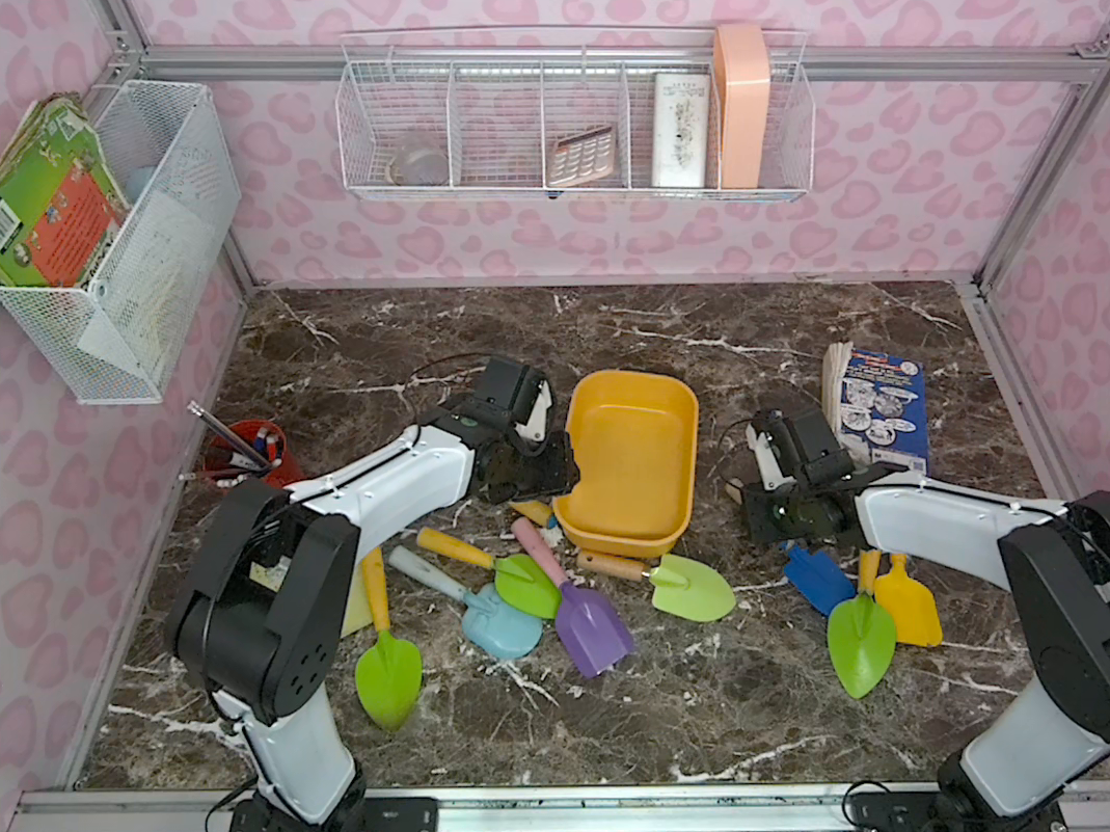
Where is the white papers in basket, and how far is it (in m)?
(159, 248), 0.874 m
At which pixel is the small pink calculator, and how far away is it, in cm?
(589, 155), 96.3 cm
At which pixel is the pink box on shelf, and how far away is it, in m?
(740, 59), 0.833 m
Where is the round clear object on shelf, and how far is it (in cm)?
(413, 165), 94.8 cm
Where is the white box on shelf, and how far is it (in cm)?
(681, 101), 93.5 cm
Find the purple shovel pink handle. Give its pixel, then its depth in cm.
(595, 635), 86.8 cm
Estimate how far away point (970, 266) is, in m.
1.258
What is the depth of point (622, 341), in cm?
116.4
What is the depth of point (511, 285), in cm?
125.1
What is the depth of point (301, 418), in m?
1.078
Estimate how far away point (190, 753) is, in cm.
80.9
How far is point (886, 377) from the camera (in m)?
1.084
